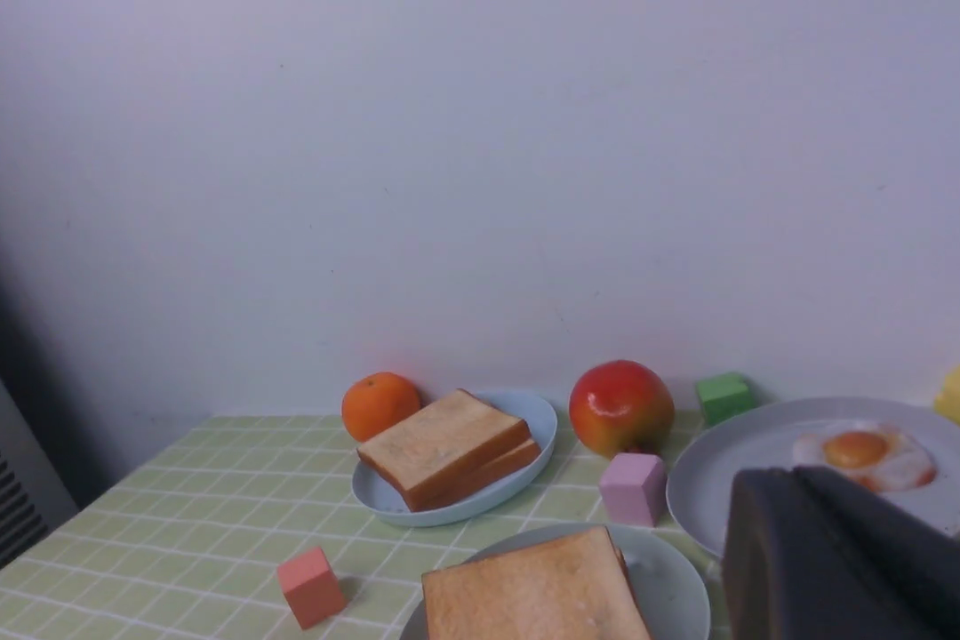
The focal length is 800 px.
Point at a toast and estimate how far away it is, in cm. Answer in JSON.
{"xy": [548, 589], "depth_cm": 46.0}
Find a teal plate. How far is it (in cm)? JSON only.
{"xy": [520, 403], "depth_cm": 74.5}
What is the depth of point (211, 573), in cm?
69.5
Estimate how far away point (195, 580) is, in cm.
69.5
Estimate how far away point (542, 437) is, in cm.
68.4
